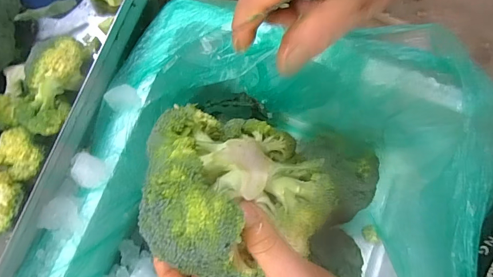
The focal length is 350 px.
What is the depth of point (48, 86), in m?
0.305
